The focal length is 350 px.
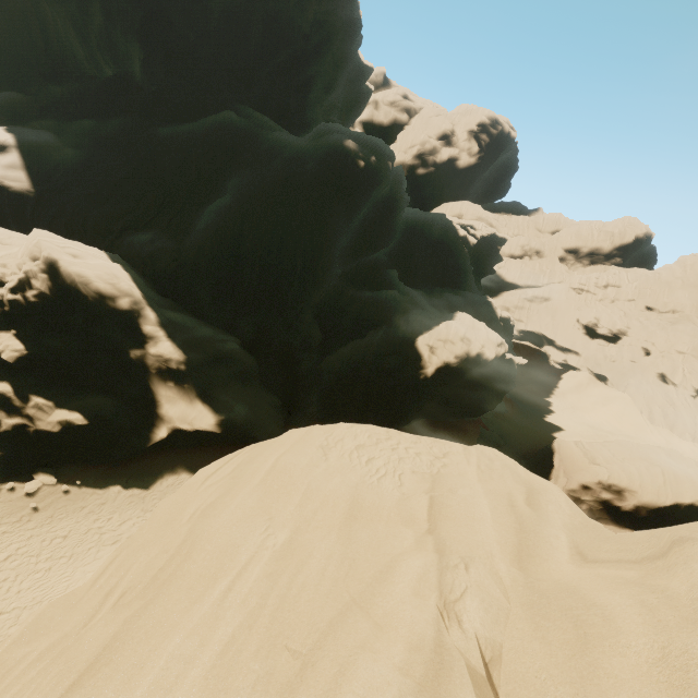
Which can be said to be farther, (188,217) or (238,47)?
(238,47)

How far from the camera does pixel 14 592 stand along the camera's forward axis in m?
13.8

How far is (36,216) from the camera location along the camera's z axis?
2911 cm

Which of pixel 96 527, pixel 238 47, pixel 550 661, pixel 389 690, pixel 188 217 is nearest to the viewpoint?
pixel 389 690

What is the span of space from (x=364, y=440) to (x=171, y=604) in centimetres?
528

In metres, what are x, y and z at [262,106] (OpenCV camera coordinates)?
(-10.13, -28.36, 40.78)

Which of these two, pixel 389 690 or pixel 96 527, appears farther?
pixel 96 527

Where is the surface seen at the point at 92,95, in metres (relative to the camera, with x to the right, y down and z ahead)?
(-26.40, -26.07, 35.88)

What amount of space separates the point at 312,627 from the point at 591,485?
28254mm

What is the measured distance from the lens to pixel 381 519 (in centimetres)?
695

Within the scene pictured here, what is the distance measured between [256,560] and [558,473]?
1133 inches

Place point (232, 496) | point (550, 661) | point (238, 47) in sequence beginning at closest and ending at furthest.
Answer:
1. point (550, 661)
2. point (232, 496)
3. point (238, 47)

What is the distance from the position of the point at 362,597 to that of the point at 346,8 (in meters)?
62.7

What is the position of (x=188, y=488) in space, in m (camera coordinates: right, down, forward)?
(-4.30, 3.72, 9.33)

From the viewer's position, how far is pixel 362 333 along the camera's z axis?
3469cm

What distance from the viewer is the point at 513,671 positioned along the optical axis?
3.67 m

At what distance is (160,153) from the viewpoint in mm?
34562

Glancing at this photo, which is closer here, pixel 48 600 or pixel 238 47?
pixel 48 600

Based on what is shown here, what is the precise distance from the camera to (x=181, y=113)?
3731 centimetres

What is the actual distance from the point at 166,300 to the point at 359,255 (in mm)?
19327

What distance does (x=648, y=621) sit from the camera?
3.33 m

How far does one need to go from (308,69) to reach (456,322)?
1390 inches

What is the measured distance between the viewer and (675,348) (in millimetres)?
46031
